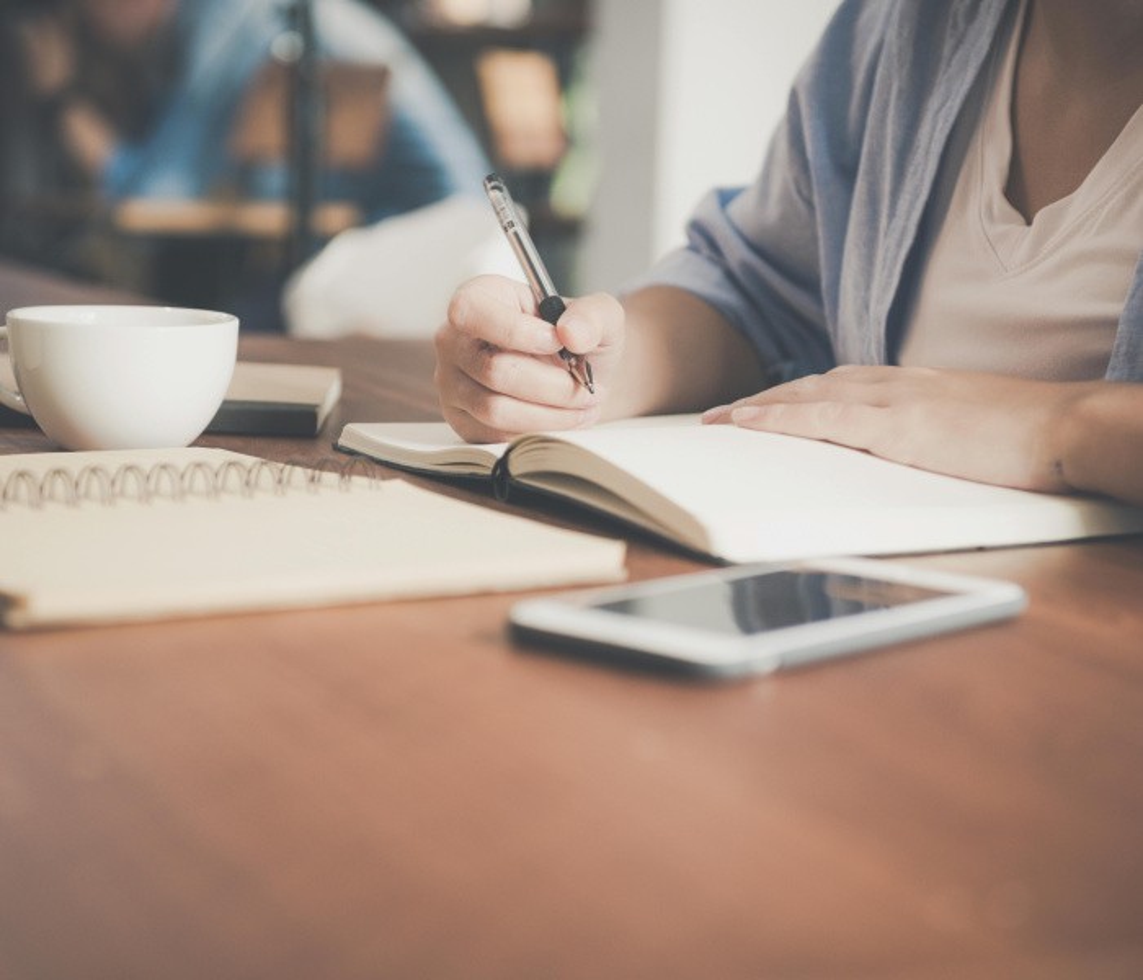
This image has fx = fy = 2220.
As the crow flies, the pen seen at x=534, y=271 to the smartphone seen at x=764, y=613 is 0.304 m.
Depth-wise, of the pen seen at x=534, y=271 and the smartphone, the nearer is the smartphone.
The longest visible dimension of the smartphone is 0.151 m.
